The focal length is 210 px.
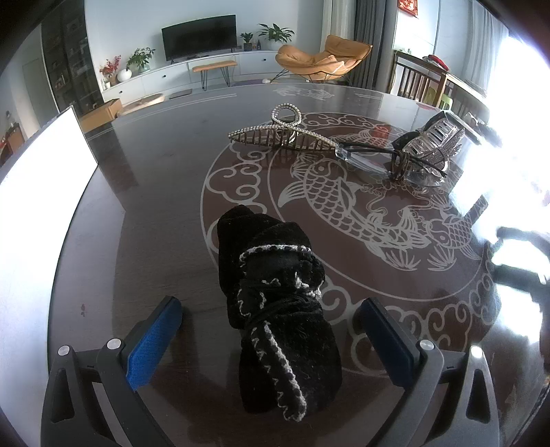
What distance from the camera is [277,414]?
0.262 feet

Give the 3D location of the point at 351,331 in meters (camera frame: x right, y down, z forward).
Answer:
(0.045, 0.052, 0.105)

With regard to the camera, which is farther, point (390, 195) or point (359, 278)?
point (390, 195)

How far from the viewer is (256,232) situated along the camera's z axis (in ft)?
0.315

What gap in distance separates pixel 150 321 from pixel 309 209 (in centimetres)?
12.6

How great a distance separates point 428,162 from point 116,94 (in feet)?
10.422

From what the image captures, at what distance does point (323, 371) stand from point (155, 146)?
0.899 ft

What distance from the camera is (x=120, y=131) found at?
10.45 inches

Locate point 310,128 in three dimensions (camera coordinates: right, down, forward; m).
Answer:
(0.049, -0.136, 0.235)

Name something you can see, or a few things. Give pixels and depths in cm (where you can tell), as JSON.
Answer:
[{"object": "round dark table", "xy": [155, 193], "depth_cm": 16.7}, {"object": "rhinestone hair clip", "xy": [435, 141], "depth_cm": 16.2}, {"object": "white board", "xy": [38, 193]}]

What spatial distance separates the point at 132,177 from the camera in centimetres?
18.3

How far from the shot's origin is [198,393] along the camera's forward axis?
0.278ft

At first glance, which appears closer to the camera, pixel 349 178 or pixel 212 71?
pixel 349 178

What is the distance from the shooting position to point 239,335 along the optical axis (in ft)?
0.343

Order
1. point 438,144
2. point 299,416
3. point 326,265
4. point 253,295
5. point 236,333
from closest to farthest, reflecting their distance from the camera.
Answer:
point 299,416 < point 253,295 < point 236,333 < point 326,265 < point 438,144

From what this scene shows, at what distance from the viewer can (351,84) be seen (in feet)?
6.862

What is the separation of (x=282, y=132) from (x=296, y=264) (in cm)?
15.4

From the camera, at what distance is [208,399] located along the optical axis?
8.3cm
